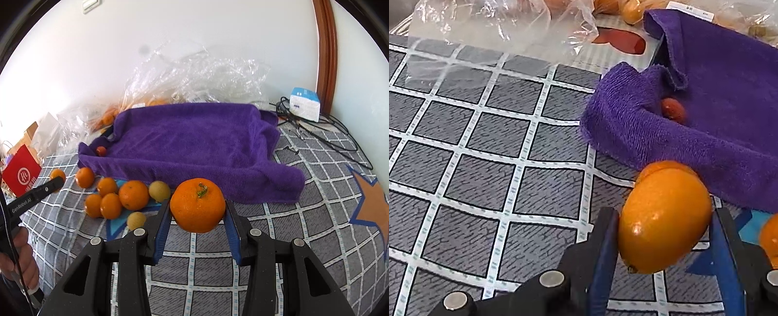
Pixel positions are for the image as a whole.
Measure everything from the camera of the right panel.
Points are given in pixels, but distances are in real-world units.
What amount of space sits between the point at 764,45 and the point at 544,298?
347mm

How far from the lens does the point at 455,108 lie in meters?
0.221

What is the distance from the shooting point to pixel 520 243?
0.161 m

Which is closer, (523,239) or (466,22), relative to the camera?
(523,239)

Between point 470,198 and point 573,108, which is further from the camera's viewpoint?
point 573,108

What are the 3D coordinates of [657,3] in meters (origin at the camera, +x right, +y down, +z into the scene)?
(0.081, -0.183, 0.347)

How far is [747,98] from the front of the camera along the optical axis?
0.278m

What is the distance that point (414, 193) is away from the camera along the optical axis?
17.2 cm

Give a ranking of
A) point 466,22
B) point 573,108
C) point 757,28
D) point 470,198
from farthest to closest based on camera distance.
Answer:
point 757,28
point 466,22
point 573,108
point 470,198

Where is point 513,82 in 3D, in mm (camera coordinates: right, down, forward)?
(-55, -56, 243)

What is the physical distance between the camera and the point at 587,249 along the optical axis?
92 millimetres

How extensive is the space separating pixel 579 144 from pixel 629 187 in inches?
1.62

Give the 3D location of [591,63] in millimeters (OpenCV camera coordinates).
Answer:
(5, -86, 293)

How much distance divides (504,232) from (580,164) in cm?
6.2

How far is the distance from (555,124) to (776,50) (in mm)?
263

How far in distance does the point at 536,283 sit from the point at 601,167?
12.7cm

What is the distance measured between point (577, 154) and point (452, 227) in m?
0.087

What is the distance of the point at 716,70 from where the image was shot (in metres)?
0.305

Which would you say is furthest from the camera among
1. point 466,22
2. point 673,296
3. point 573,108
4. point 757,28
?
point 757,28

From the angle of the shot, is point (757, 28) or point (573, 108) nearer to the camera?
point (573, 108)

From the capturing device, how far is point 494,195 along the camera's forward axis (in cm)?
18.1

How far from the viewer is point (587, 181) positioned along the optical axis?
0.190 m

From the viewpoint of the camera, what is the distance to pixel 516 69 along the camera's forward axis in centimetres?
24.9
